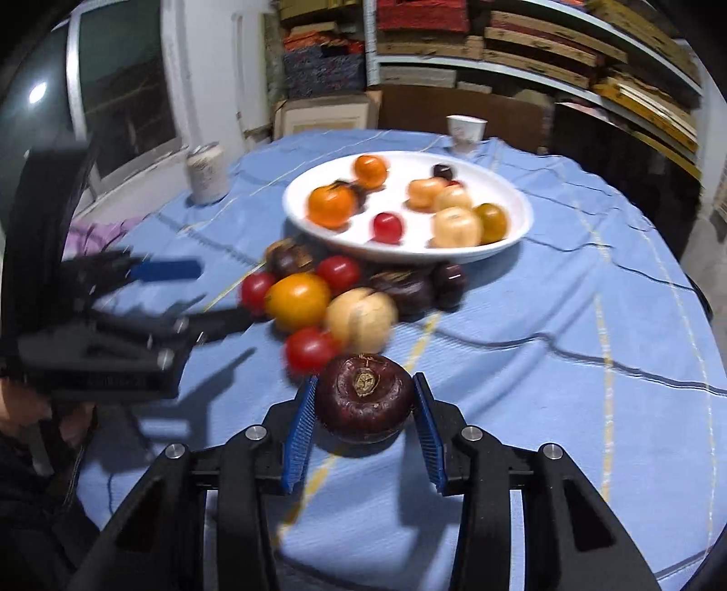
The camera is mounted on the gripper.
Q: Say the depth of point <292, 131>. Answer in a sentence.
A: The depth at point <292, 131> is 135.8 cm.
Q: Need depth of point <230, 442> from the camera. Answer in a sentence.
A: Point <230, 442> is at a depth of 6.8 cm.
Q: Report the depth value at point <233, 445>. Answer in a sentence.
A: The estimated depth of point <233, 445> from the camera is 6.7 cm.
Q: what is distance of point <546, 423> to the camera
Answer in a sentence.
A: The depth at point <546, 423> is 12.7 cm.
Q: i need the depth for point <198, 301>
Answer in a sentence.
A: From the viewpoint of this photo, point <198, 301> is 21.0 cm away.
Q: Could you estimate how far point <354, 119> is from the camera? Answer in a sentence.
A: Point <354, 119> lies at roughly 121.8 cm from the camera.
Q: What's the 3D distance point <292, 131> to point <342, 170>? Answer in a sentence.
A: The 3D distance between point <292, 131> and point <342, 170> comes to 139.2 cm.
